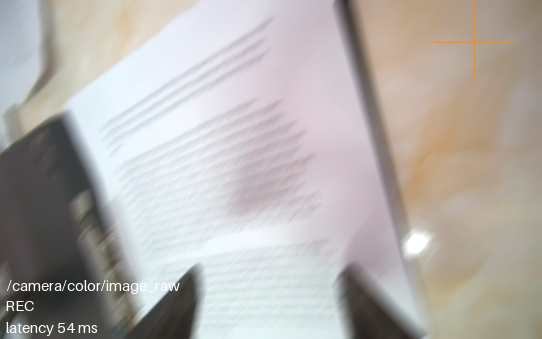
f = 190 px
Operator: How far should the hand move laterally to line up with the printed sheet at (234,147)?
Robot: left by 19 millimetres
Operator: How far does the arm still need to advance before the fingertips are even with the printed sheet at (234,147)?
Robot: 47 millimetres
